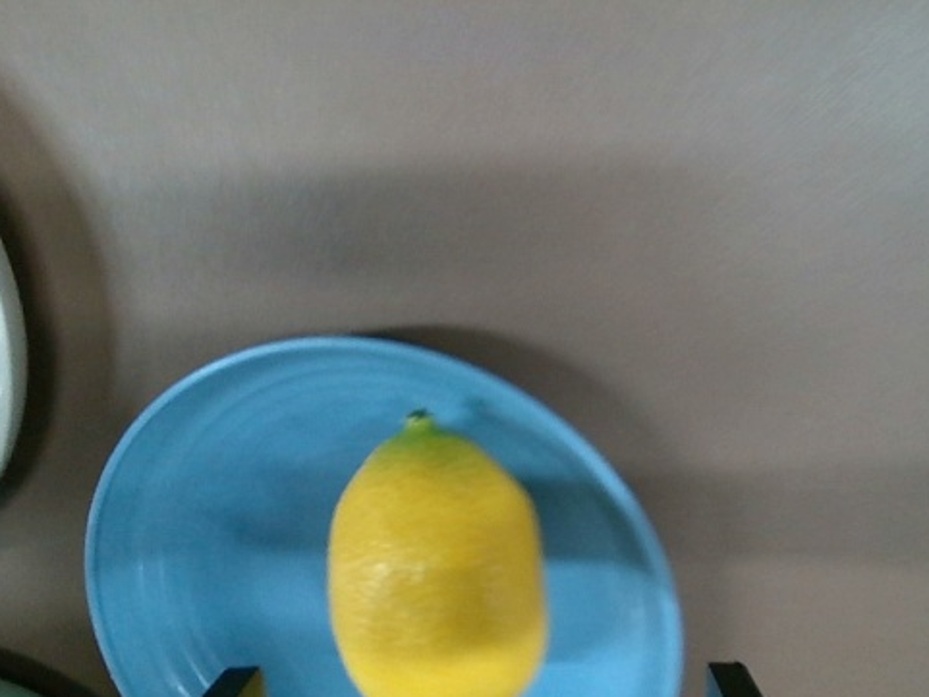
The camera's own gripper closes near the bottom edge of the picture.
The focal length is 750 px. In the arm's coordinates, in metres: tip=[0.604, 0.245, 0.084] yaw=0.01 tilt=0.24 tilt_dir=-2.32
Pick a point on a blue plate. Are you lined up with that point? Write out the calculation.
Blue plate: at (591, 516)
Where the gripper would land: (525, 568)
Error right in the image: about 0.016 m
Error up in the image: about 0.003 m
Image right, in the arm's axes = (cos(yaw), sin(yaw)) = (cos(0.01), sin(0.01)) = (1.000, 0.010)
Image up, in the arm's axes = (-sin(yaw), cos(yaw)) = (-0.010, 1.000)
Move = error right * image right + error up * image up = 0.016 * (1.000, 0.010) + 0.003 * (-0.010, 1.000) = (0.016, 0.003) m
New position = tip + move = (0.604, 0.245) + (0.016, 0.003) = (0.620, 0.248) m
Distance to move = sqrt(0.016^2 + 0.003^2) = 0.016 m
Lined up (within 0.02 m)? 0.016 < 0.02, so yes
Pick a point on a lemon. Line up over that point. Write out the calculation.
Lemon: at (437, 578)
Where the gripper would land: (525, 568)
Error right in the image: about -0.021 m
Error up in the image: about 0.003 m
Image right, in the arm's axes = (cos(yaw), sin(yaw)) = (cos(0.01), sin(0.01)) = (1.000, 0.010)
Image up, in the arm's axes = (-sin(yaw), cos(yaw)) = (-0.010, 1.000)
Move = error right * image right + error up * image up = -0.021 * (1.000, 0.010) + 0.003 * (-0.010, 1.000) = (-0.021, 0.003) m
New position = tip + move = (0.604, 0.245) + (-0.021, 0.003) = (0.583, 0.248) m
Distance to move = sqrt((-0.021)^2 + 0.003^2) = 0.021 m
Lined up to begin with (within 0.02 m)? 0.021 >= 0.02, so no
